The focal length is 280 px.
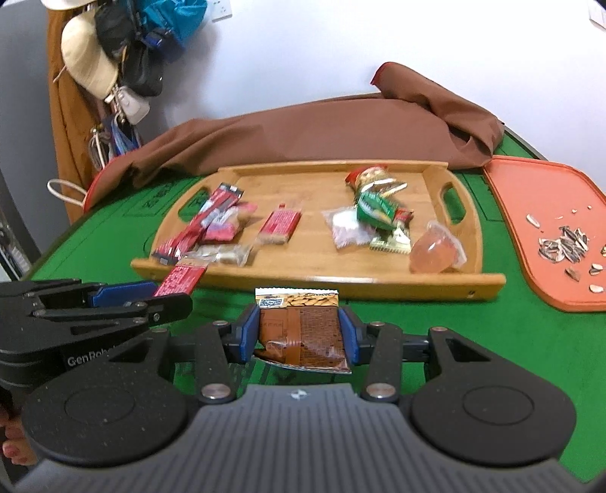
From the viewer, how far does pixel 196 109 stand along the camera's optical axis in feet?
3.351

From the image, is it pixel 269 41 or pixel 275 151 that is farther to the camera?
pixel 269 41

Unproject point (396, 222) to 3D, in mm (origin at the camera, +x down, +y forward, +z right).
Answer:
(-20, 281, 101)

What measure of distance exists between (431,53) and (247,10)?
2.086 ft

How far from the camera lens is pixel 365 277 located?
0.221 meters

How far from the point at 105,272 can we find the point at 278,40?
88.1 centimetres

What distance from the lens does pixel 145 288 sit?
19.7 cm

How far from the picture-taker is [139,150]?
511mm

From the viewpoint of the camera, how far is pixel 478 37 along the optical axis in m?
0.586

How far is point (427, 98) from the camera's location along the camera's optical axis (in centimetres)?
50.0

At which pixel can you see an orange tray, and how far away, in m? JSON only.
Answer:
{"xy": [530, 212], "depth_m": 0.288}

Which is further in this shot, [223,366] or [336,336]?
[336,336]

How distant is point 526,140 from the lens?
0.727 m

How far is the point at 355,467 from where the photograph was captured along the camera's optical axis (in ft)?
0.116

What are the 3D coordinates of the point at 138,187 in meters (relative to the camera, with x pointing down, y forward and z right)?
(-0.121, 0.550, -0.360)

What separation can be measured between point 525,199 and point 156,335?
453 mm

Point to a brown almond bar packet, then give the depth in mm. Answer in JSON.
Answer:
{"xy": [303, 330], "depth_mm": 132}

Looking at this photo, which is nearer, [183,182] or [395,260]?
[395,260]

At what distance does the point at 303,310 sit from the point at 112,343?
9.4cm
